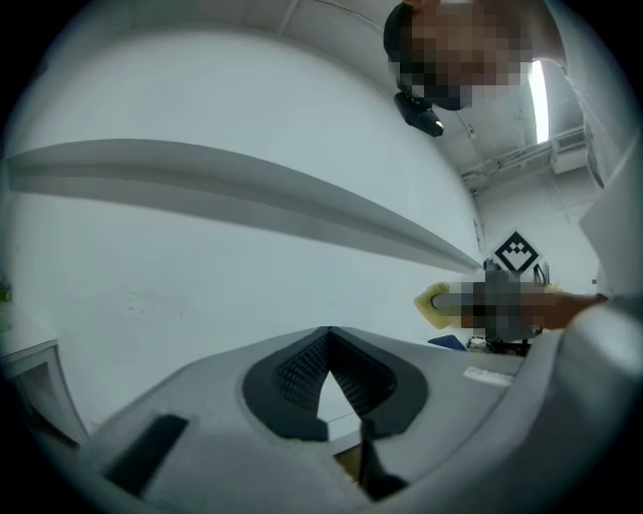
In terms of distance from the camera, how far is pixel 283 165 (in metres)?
0.403

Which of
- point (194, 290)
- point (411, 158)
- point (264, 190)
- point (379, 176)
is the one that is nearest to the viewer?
point (194, 290)

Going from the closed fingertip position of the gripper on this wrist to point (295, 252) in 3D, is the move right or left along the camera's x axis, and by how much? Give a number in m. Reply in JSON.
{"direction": "left", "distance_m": 0.110}

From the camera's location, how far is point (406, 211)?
26.45 inches

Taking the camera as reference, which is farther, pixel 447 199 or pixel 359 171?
pixel 447 199

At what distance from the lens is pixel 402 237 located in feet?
2.939

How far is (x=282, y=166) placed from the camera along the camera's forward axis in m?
0.405

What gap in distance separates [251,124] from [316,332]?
0.578 m

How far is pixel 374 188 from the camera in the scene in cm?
57.7

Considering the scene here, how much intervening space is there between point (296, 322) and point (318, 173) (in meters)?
0.521

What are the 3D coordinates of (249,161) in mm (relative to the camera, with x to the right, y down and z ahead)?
(-216, -279, 376)

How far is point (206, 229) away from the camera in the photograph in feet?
1.387

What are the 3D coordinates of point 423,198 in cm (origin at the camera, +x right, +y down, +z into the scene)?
(61.8, -35.8, 80.5)

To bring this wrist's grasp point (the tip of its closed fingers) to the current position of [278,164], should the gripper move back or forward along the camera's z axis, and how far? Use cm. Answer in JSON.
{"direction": "forward", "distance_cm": 28.7}

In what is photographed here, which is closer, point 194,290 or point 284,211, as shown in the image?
point 194,290

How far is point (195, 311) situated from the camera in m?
0.370

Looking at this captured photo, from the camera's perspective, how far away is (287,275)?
1.738 feet

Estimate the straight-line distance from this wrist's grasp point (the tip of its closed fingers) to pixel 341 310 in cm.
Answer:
53.2

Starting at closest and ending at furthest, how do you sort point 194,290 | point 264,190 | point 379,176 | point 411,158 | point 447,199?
point 194,290 < point 264,190 < point 379,176 < point 411,158 < point 447,199

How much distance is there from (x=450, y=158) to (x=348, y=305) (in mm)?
2823

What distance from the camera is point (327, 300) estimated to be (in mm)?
585

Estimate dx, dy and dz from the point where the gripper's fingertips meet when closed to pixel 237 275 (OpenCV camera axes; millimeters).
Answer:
(-286, 10, 342)

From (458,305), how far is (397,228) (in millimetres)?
687

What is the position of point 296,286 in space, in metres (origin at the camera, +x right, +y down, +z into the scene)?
(-0.096, 0.112, 0.539)

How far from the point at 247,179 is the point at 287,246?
0.918ft

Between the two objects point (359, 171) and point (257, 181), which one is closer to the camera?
point (257, 181)

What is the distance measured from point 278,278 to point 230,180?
396 millimetres
